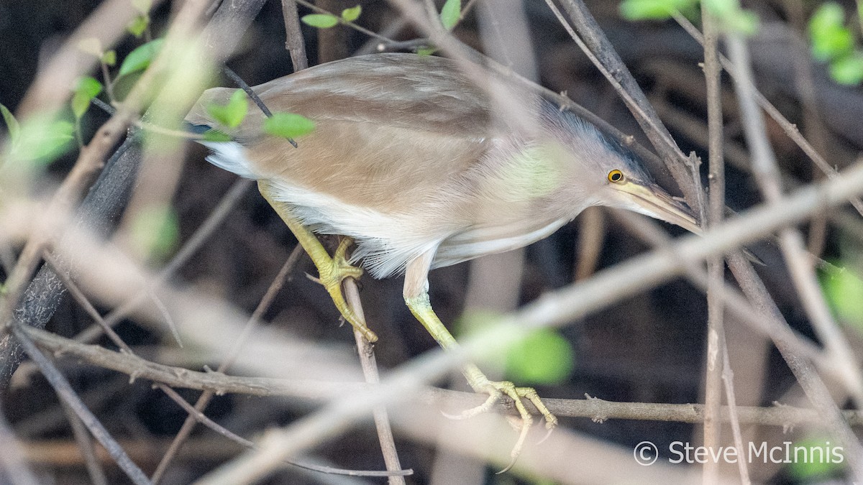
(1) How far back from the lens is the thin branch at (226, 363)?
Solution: 24.8 in
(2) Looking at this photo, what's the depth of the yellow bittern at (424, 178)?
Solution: 26.3 in
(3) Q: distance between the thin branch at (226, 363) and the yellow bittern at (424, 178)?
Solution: 5.7 in
